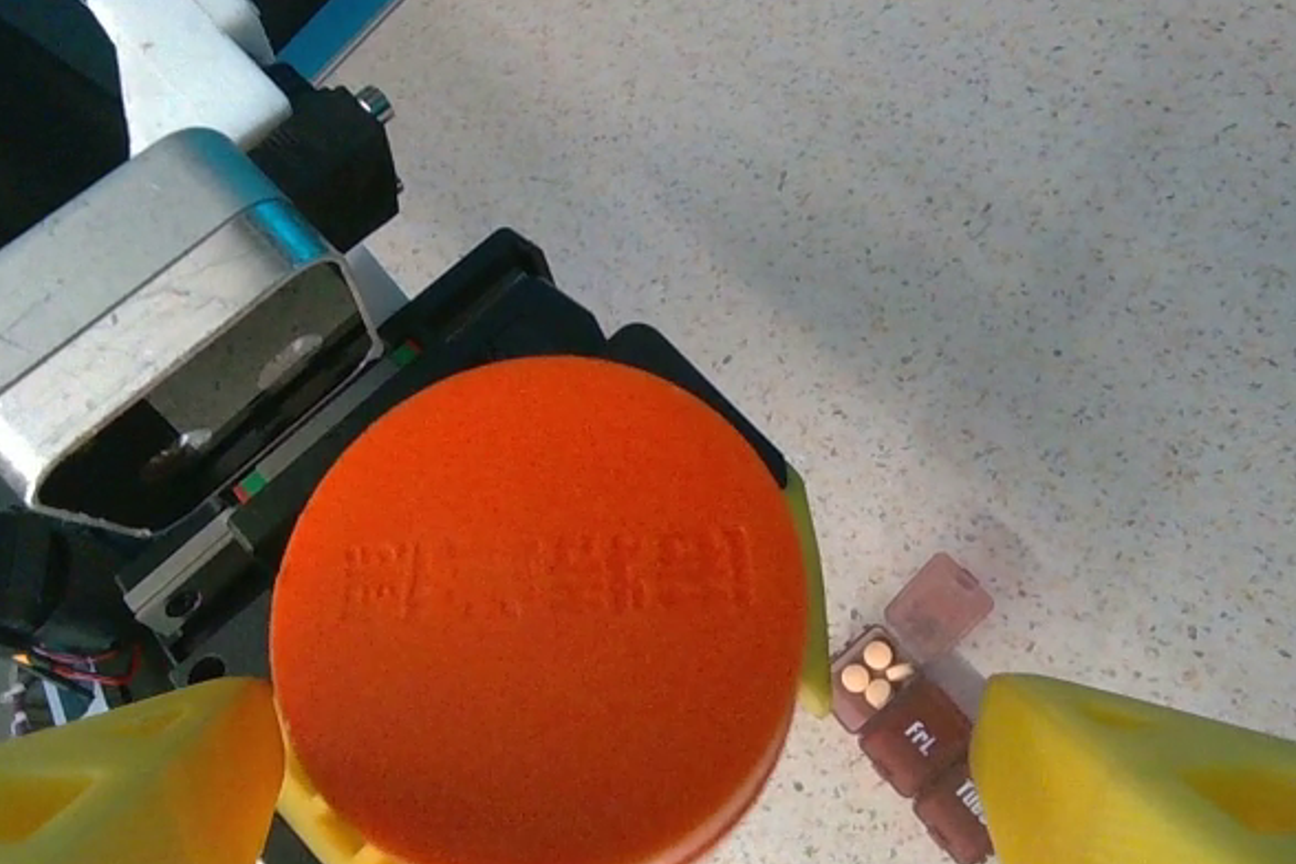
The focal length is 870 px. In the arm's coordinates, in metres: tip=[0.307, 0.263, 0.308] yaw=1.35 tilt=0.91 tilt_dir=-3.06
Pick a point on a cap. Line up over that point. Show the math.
Cap: pixel (532, 622)
Going straight down, the gripper lands at: (624, 719)
Error right in the image ~ 0.000 m
Error up in the image ~ 0.007 m
Image right, in the arm's axes = (cos(yaw), sin(yaw)) = (cos(1.35), sin(1.35)) = (0.219, 0.976)
Image up, in the arm's axes = (-sin(yaw), cos(yaw)) = (-0.976, 0.219)
Move = error right * image right + error up * image up = 0.000 * (0.219, 0.976) + 0.007 * (-0.976, 0.219) = (-0.007, 0.002) m
Target = tip + move = (0.307, 0.263) + (-0.007, 0.002) = (0.300, 0.265) m
Length of the move = sqrt((-0.007)**2 + 0.002**2) = 0.007 m
Lined up before moving (within 0.02 m)? 0.007 < 0.02, so yes
